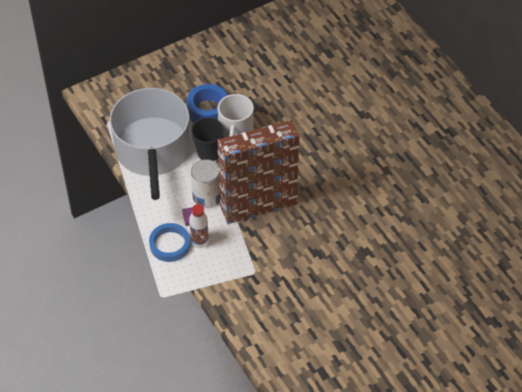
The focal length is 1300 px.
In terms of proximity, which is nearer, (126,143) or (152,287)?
(126,143)

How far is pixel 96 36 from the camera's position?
354.5cm

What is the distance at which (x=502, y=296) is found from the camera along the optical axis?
10.191 feet

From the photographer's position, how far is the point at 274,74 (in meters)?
3.53

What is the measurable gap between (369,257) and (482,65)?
2.097 ft

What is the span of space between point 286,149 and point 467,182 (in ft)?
1.73

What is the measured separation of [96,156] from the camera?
12.870ft

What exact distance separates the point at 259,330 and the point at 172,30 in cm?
104.4

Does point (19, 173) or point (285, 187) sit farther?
point (19, 173)

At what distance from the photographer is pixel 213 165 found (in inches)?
126.05

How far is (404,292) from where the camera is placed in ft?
10.21

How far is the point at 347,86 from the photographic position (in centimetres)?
350.2

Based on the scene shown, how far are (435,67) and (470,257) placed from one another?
624 millimetres

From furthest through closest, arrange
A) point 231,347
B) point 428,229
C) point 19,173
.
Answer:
point 19,173 → point 428,229 → point 231,347

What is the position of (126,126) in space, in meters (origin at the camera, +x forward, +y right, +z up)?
(3.412, -0.352, 0.181)

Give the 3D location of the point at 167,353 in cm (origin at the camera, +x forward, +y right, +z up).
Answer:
(380.3, -27.3, -45.9)

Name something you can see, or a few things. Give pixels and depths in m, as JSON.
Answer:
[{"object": "can", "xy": [205, 183], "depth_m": 3.173}, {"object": "cup", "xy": [207, 137], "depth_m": 3.360}]

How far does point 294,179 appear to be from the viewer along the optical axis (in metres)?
3.18
